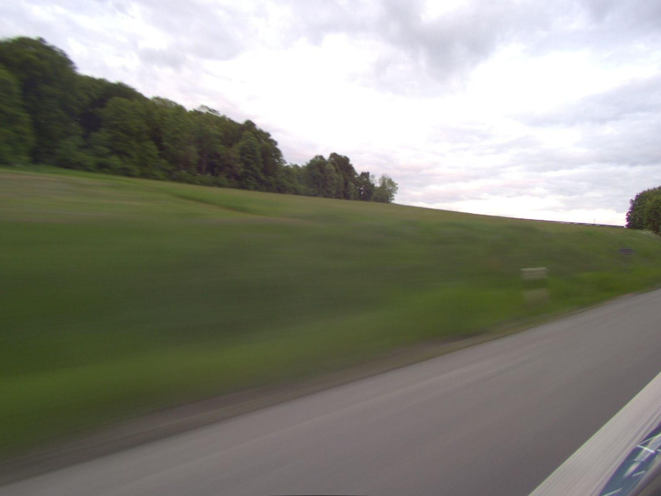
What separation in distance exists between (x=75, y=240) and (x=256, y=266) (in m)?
3.07

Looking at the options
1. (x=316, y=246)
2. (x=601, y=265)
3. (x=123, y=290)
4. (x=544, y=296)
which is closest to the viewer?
(x=123, y=290)

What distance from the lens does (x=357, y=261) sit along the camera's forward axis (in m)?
9.87

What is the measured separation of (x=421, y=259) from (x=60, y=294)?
8.13 metres

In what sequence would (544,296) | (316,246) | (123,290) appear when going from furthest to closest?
(544,296) > (316,246) > (123,290)

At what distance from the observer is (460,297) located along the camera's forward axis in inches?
320

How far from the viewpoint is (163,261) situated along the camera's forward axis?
6.76m

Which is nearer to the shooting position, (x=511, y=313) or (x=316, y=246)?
(x=511, y=313)

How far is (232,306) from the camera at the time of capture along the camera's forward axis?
651 centimetres

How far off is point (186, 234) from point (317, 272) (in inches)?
108

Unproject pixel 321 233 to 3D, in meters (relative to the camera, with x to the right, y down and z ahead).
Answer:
(-0.24, -0.36, 10.95)

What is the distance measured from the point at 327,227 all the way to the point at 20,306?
7.34 metres

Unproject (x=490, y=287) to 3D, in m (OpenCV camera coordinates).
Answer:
(4.18, 0.98, 10.83)

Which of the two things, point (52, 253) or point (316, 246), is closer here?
point (52, 253)

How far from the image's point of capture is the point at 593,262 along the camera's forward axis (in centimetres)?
1862

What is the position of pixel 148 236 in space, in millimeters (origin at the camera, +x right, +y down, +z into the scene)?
(-3431, -215, 7638)

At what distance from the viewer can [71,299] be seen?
5.10m

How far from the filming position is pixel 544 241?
18.8m

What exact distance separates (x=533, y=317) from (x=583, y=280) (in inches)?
254

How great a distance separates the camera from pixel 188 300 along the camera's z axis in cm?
613

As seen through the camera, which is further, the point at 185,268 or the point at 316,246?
the point at 316,246

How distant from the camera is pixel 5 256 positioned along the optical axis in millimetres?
5447

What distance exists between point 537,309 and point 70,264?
28.7 feet
